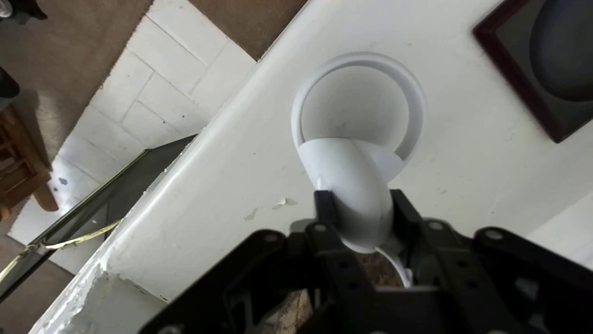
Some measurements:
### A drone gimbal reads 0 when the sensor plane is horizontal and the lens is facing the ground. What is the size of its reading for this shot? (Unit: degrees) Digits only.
24

